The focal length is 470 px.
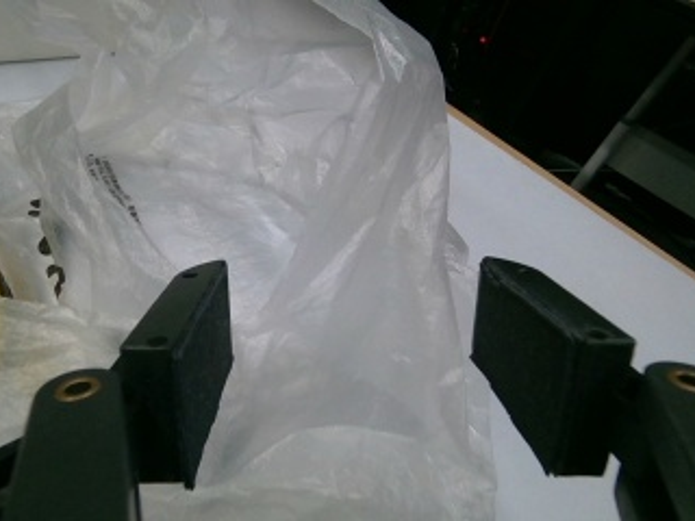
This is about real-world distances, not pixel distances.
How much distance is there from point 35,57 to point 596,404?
38.8cm

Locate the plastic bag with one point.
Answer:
(333, 218)

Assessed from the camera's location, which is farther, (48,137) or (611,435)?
(48,137)

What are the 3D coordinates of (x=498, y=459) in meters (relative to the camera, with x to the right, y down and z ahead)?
(0.069, 0.091, 0.221)

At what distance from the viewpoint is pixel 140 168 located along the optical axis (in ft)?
0.88

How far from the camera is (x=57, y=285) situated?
164mm

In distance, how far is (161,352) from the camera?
66 mm

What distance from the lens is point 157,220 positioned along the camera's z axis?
0.25m

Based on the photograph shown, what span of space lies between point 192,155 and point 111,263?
0.454ft

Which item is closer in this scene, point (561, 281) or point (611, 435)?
point (611, 435)

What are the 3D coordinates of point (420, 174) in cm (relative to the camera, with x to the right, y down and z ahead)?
(2.6, -3.1, 17.3)

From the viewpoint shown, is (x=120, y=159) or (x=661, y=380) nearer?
(x=661, y=380)

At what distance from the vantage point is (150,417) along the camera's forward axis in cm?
6.6

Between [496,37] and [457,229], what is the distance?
6.117 feet

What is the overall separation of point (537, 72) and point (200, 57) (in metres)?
1.64

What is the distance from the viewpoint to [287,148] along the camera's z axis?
0.844 ft

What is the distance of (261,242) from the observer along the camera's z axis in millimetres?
257

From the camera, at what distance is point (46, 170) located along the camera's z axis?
153mm
